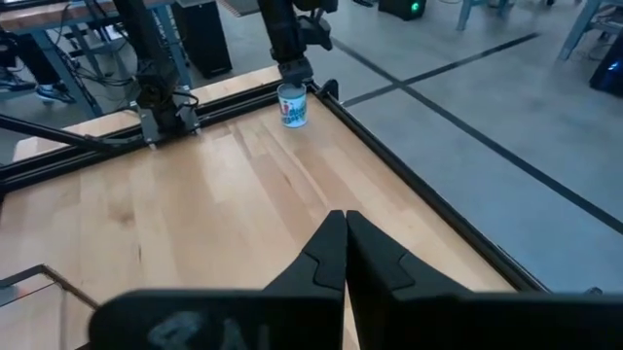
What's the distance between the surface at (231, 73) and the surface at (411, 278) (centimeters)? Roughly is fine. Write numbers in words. two hundred eighty-one centimetres
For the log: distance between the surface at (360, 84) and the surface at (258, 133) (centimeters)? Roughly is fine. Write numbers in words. one hundred ninety-one centimetres
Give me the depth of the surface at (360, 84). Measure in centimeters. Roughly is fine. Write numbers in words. two hundred forty-seven centimetres
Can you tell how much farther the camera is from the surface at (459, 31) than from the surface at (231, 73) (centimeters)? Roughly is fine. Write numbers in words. forty-four centimetres
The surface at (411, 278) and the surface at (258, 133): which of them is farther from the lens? the surface at (258, 133)
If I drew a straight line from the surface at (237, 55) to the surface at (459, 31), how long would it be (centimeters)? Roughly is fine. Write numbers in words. two hundred nineteen centimetres
